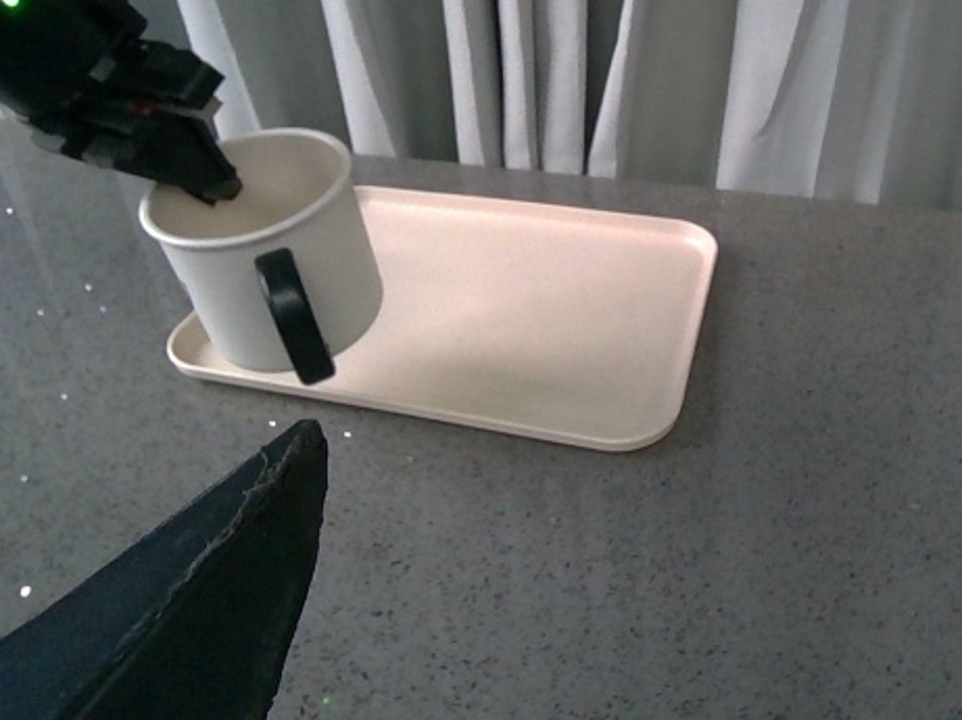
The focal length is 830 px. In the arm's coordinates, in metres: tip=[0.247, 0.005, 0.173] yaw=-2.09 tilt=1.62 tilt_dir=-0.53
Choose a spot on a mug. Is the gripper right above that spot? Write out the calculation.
Mug: pixel (276, 261)
Spot straight below the gripper: below the image
Error right in the image ≈ -0.149 m
Error up in the image ≈ 0.234 m
Image right, in the arm's axes = (cos(yaw), sin(yaw)) = (cos(-2.09), sin(-2.09)) = (-0.496, -0.868)
Image up, in the arm's axes = (-sin(yaw), cos(yaw)) = (0.868, -0.496)
Move = error right * image right + error up * image up = -0.149 * (-0.496, -0.868) + 0.234 * (0.868, -0.496) = (0.277, 0.013) m
Target = tip + move = (0.247, 0.005) + (0.277, 0.013) = (0.524, 0.018) m
Length of the move = sqrt(0.277^2 + 0.013^2) = 0.277 m
Lined up (within 0.02 m)? 0.277 >= 0.02, so no
